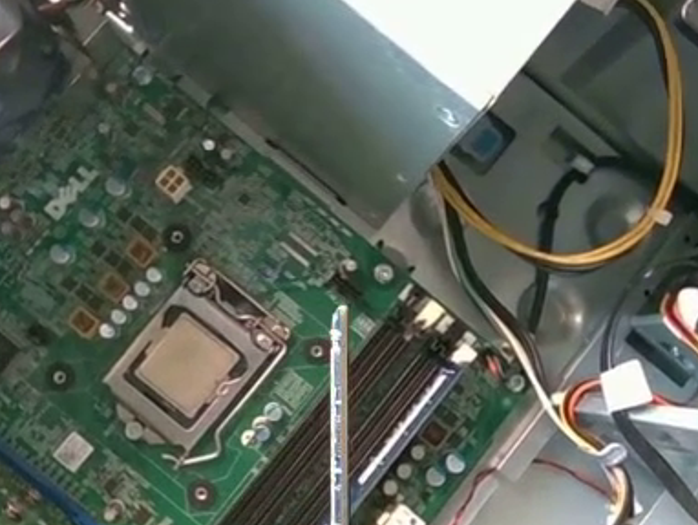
Would you say pixel (x=633, y=348) or pixel (x=10, y=463) is farther from the camera?

pixel (x=633, y=348)

Depth of the processor socket near (x=187, y=370) from the viewer?

approximately 28.8cm

What's the depth to pixel (x=181, y=207)?

approximately 30.3cm

Pixel (x=591, y=187): how much farther than pixel (x=201, y=353)?

approximately 4.9cm

how far away is pixel (x=181, y=524) from the camera in this shot

approximately 28.4cm

depth from camera for pixel (x=534, y=520)

approximately 31.7cm

For the log: distance between the processor socket near (x=187, y=370) and pixel (x=591, y=187)?

approximately 19.8cm

Pixel (x=181, y=524) and pixel (x=10, y=463): distance?

approximately 7.2cm

